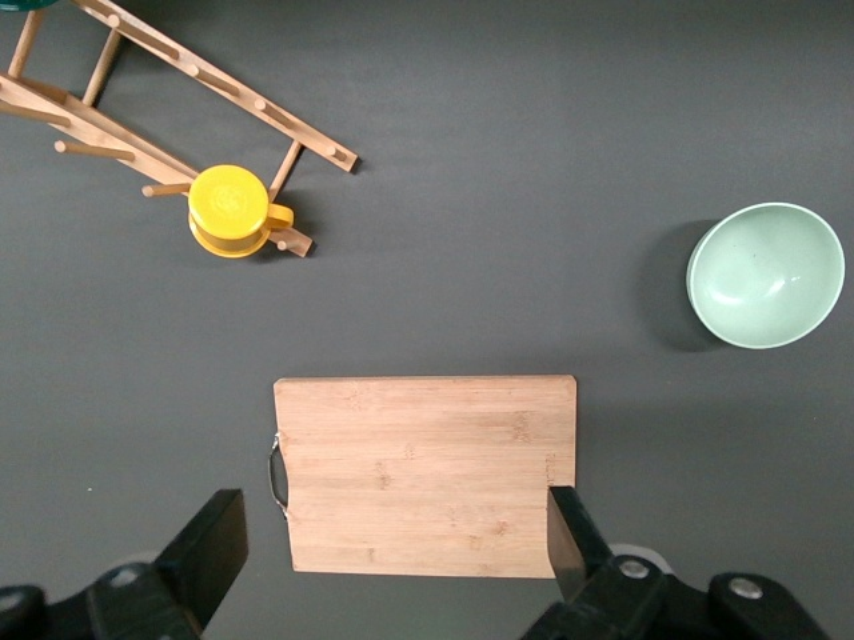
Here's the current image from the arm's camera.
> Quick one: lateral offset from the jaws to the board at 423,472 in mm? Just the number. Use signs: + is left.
-1
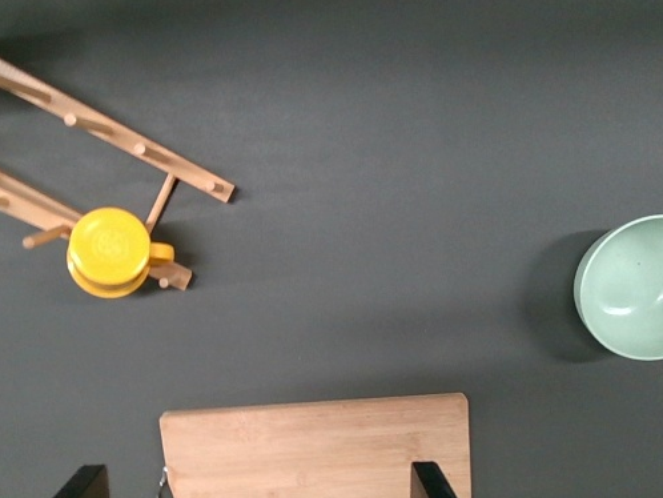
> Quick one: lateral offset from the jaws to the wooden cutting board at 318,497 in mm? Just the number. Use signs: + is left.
-36
